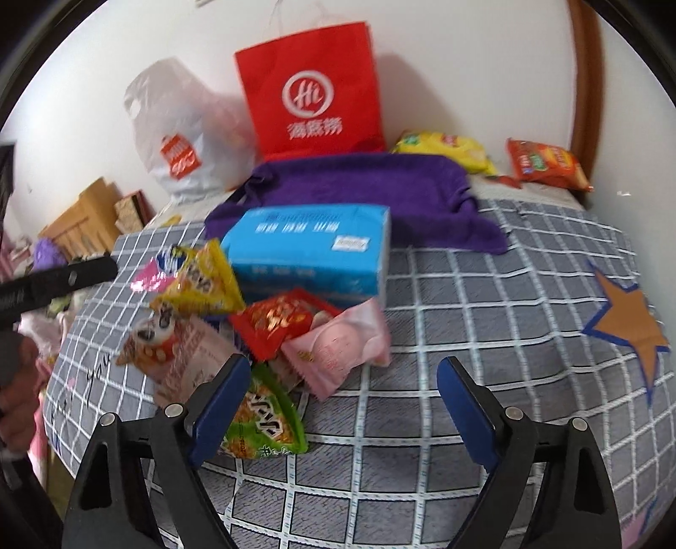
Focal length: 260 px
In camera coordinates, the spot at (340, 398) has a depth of 6.8 in.
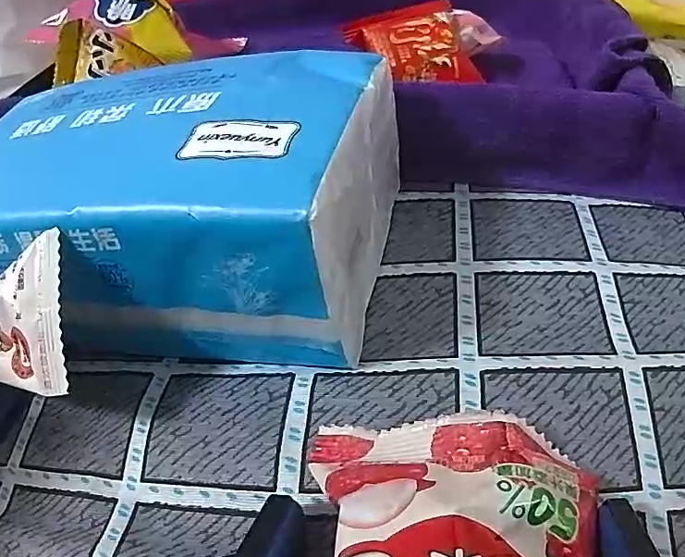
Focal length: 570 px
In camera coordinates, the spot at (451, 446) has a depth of 4.1 in.
